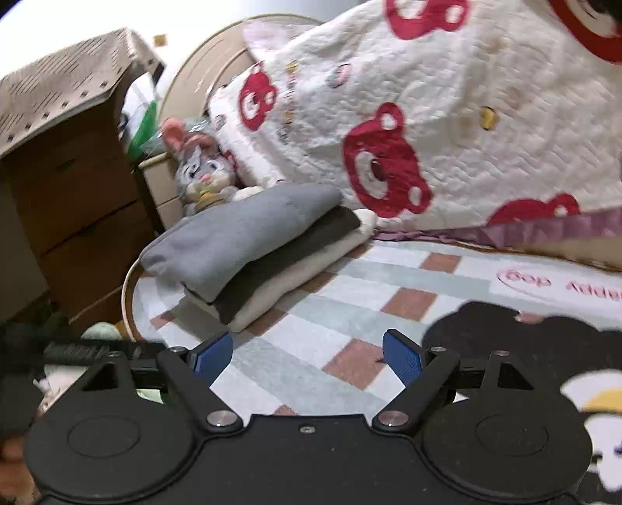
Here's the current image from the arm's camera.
**Camera-to-pixel (116, 412) range, in inches?**
About 2.0 in from the camera.

**Let me check the distance from pixel (296, 133) to pixel (477, 382). (Unit: inches)**
Estimated: 30.0 in.

**Distance, pixel (240, 490) to pixel (549, 327), in inches?**
roughly 15.6 in

**How far is pixel (477, 382) from me, looking through this camera, in inches?**
Pixel (477, 382) sits about 3.1 in away.

**How much is the distance from pixel (342, 254) to pixel (116, 412), in inches?**
Roughly 21.8 in.

